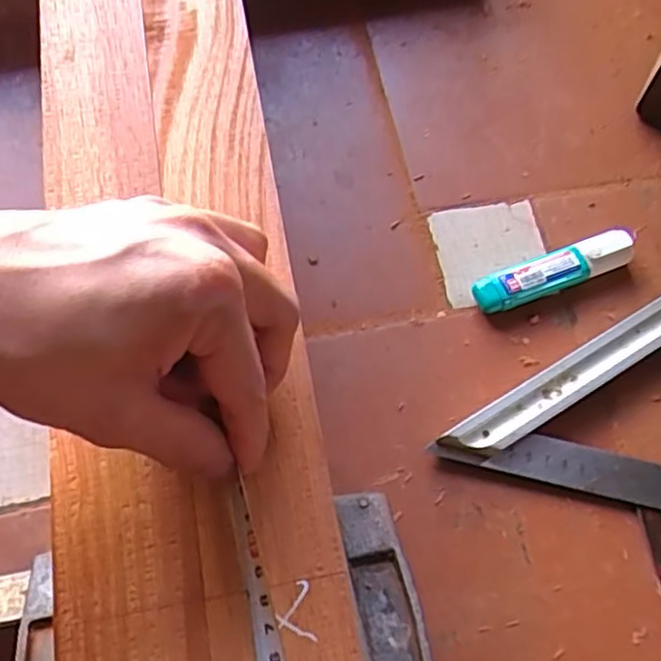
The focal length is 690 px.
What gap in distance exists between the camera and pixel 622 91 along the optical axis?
0.50m

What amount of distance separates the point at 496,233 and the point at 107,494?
29.6 centimetres

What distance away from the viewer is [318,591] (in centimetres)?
25.9

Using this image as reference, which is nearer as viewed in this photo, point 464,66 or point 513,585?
point 513,585

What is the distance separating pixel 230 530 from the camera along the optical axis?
26.6 centimetres

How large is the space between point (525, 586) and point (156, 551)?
0.664ft

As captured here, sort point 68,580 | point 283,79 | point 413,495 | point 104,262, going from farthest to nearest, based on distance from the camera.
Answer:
point 283,79
point 413,495
point 68,580
point 104,262

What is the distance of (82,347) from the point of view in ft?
0.66

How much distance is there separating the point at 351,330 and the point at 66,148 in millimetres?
188

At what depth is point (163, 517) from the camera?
0.881 feet

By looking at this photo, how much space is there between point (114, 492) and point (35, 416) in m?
0.06

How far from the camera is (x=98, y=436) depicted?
8.95 inches

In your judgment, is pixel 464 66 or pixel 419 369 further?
pixel 464 66

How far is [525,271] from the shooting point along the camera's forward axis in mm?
428

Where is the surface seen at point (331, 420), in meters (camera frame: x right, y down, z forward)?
(0.001, 0.052, 0.403)

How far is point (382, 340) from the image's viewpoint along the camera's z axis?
16.63 inches

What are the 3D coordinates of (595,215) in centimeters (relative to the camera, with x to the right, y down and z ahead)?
(17.7, -7.7, 46.3)

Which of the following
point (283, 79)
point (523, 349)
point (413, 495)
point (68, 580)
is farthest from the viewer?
point (283, 79)

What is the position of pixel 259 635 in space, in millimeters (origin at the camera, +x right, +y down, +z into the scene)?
(-26, 110, 250)

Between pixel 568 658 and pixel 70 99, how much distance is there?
37.8cm

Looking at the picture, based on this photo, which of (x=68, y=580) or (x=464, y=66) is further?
(x=464, y=66)

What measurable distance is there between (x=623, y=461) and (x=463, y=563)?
0.359 feet

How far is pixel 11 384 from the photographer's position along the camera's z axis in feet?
0.68
